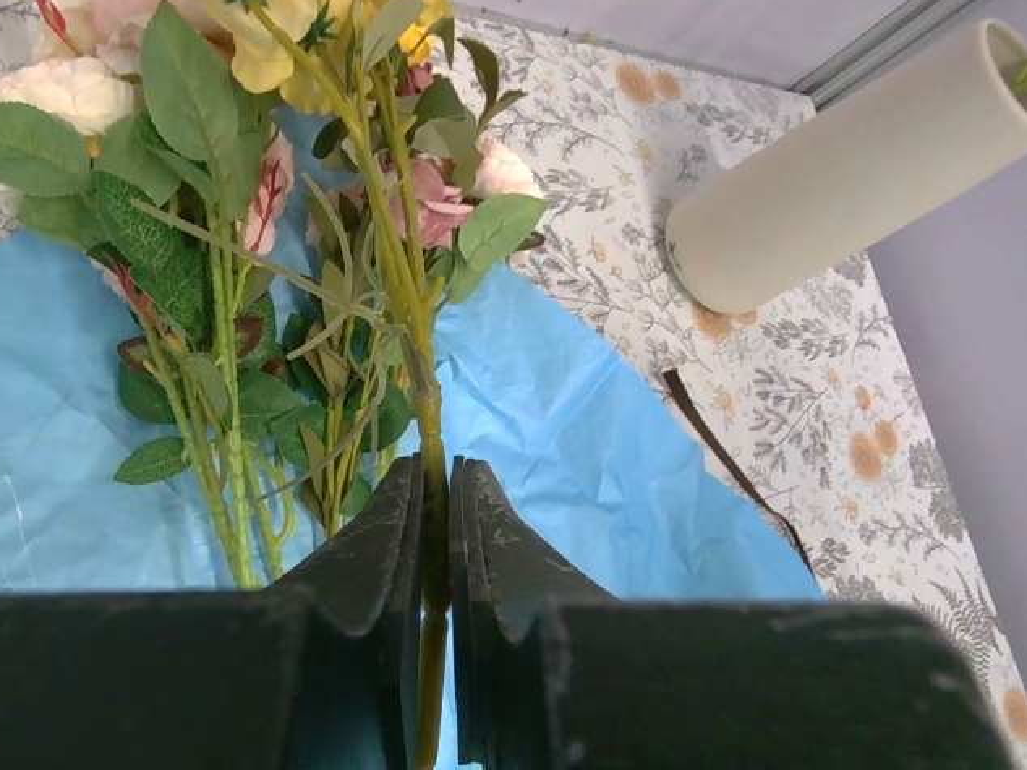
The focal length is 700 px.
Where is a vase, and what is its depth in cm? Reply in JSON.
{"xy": [937, 125], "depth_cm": 36.0}
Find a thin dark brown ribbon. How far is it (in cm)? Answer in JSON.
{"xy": [679, 396], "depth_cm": 47.3}
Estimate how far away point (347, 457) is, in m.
0.32
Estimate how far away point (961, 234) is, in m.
0.61
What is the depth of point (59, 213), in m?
0.27
